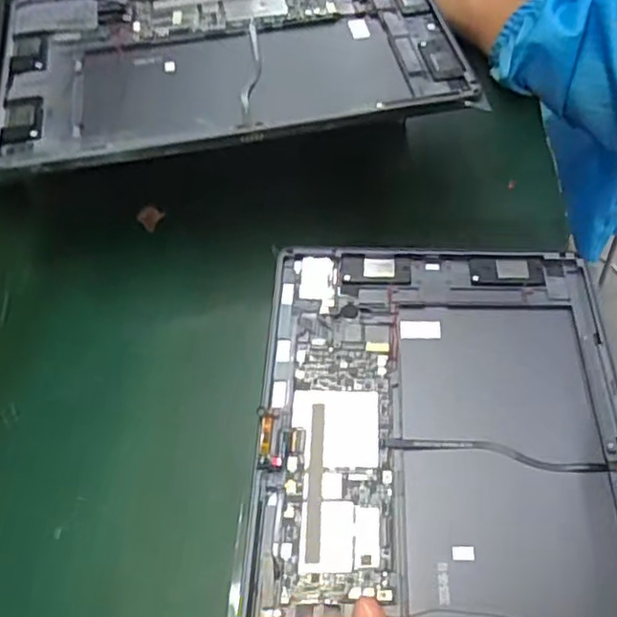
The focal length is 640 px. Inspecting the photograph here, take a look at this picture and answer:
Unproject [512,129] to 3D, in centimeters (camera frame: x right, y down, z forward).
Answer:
(14.4, -12.4, 44.4)

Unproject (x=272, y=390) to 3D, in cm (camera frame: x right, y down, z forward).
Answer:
(-1.6, 4.0, 30.6)

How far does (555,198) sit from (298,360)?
0.216 m

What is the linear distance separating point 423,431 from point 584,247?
56.5cm

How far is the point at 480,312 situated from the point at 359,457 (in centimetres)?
10.6

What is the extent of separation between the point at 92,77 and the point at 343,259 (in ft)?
0.585

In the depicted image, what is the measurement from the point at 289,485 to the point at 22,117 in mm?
248

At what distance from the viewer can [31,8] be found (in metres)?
0.445

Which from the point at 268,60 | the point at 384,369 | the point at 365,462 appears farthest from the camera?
the point at 268,60

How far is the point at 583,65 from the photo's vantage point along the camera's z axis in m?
0.443

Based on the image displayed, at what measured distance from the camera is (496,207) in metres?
0.412

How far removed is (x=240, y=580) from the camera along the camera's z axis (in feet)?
0.812

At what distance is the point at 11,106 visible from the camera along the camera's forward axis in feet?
1.242

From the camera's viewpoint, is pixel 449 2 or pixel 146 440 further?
pixel 449 2

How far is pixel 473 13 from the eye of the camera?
0.523 m

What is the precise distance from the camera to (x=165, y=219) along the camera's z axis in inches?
16.47

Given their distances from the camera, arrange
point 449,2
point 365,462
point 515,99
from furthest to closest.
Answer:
point 449,2 → point 515,99 → point 365,462

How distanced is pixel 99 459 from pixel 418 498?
0.162 m

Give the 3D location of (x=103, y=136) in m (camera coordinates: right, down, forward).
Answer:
(-0.104, -0.088, 0.364)

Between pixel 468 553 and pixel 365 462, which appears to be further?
pixel 365 462

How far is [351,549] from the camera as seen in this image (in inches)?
9.73

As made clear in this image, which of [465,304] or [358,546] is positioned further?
[465,304]

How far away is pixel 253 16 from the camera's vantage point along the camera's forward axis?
424 mm
